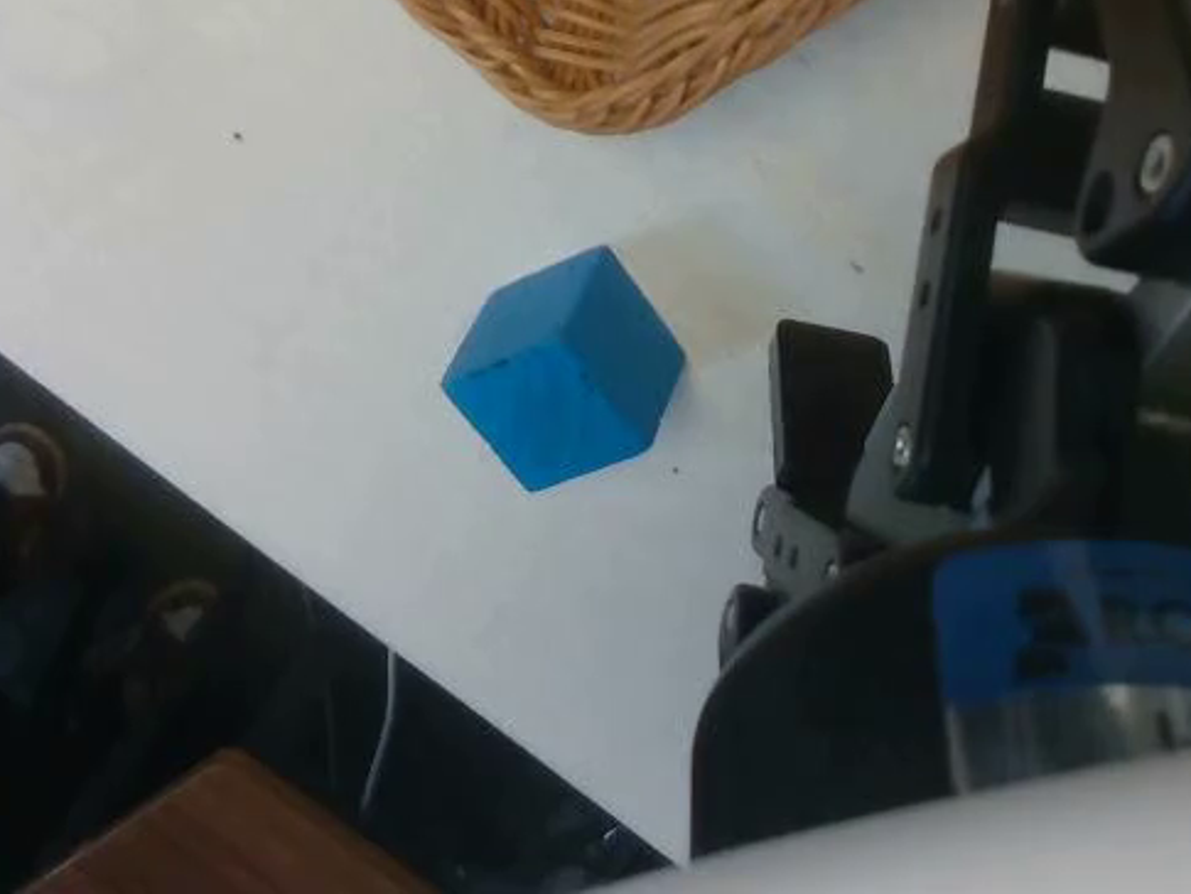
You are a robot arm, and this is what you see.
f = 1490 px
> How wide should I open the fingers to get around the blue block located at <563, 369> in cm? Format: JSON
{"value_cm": 6.8}
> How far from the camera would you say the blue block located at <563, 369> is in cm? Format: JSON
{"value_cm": 44.2}
